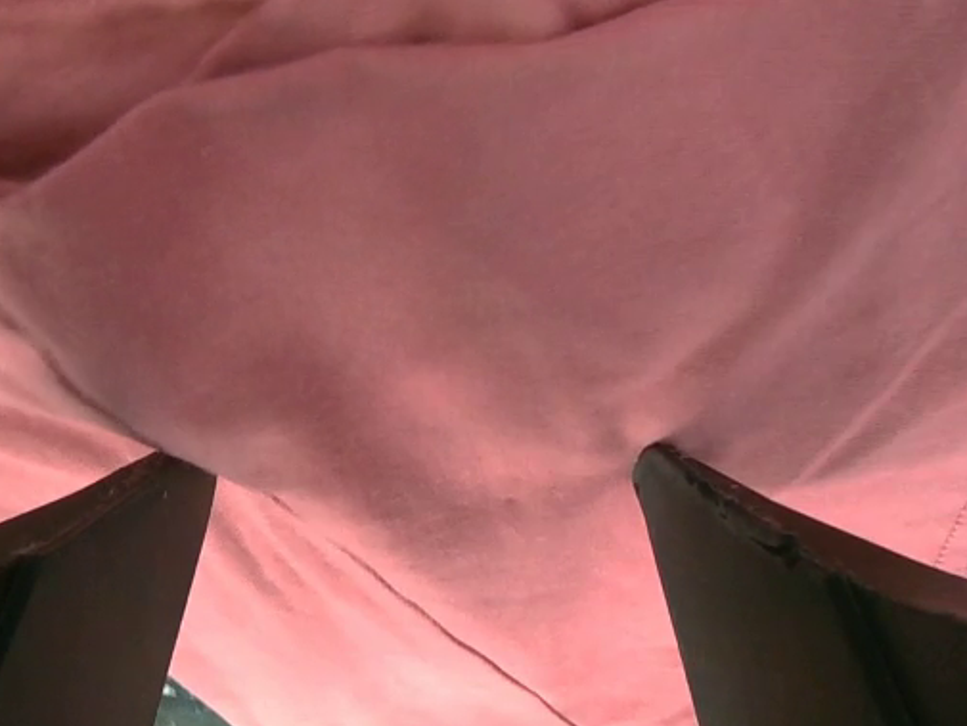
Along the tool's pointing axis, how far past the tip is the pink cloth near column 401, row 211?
9 millimetres
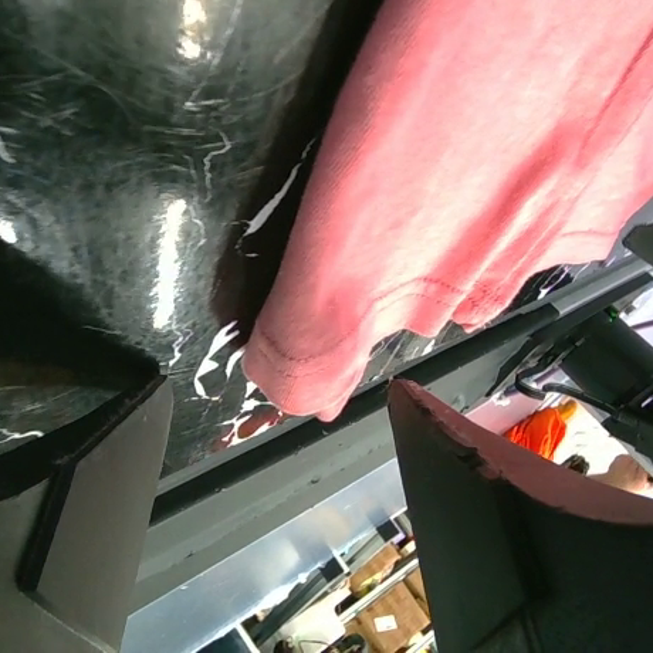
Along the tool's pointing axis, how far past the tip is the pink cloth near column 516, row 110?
42 millimetres
